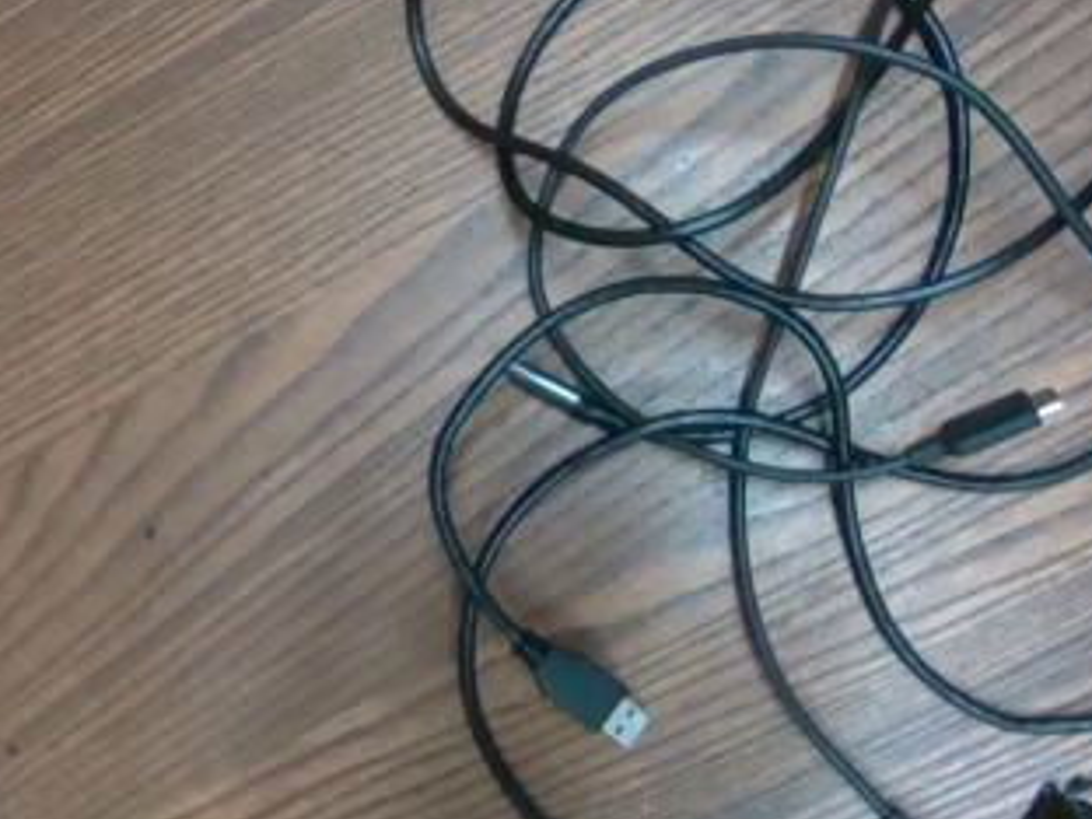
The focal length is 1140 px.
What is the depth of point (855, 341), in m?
0.333
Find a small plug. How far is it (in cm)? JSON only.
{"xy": [586, 687], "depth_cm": 33.0}
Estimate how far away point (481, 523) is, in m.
0.346
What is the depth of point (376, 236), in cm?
35.4
